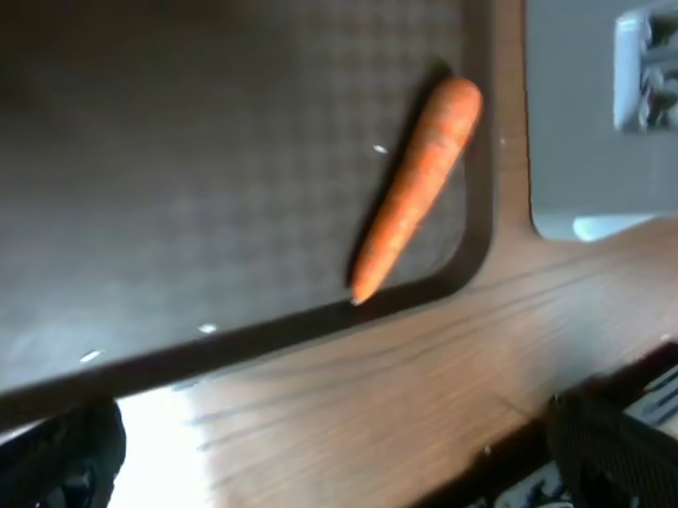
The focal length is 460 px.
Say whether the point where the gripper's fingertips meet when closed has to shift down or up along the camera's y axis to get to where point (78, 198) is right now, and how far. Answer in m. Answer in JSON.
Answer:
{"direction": "up", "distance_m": 0.057}

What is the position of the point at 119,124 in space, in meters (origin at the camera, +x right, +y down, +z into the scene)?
(-0.091, -0.054, 0.188)

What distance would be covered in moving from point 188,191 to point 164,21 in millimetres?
71

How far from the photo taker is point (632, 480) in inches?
2.60

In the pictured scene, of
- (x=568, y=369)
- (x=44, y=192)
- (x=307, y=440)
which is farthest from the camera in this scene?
(x=568, y=369)

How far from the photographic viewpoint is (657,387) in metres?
0.404

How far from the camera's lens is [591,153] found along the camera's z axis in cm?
28.1

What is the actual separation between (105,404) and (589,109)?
290 millimetres

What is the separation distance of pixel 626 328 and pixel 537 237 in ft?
0.510

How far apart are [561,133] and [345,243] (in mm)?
160

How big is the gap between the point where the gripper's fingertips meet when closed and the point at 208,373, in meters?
0.138

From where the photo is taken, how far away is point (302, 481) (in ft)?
0.858

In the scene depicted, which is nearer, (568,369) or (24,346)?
(24,346)

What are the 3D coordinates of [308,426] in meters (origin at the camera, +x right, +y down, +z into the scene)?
(-0.017, 0.098, 0.258)

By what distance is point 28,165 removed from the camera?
0.575 ft

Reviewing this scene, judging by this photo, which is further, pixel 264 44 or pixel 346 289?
pixel 346 289

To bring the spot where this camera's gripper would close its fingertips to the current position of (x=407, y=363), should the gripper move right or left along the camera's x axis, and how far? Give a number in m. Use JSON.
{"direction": "right", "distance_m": 0.045}

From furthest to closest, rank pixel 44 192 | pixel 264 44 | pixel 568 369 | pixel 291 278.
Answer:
pixel 568 369 → pixel 291 278 → pixel 264 44 → pixel 44 192

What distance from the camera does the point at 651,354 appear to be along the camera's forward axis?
43.3cm

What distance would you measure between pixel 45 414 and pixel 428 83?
0.820 feet

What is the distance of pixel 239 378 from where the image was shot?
0.765 ft

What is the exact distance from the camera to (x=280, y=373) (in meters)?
0.244

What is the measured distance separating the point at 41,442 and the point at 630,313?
45.0cm

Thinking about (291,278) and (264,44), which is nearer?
(264,44)

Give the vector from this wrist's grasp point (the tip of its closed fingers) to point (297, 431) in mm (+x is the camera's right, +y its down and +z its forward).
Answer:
(-21, 65, 159)

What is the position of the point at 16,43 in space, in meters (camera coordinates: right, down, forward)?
(-0.120, -0.079, 0.168)

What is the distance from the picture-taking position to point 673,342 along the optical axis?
449 mm
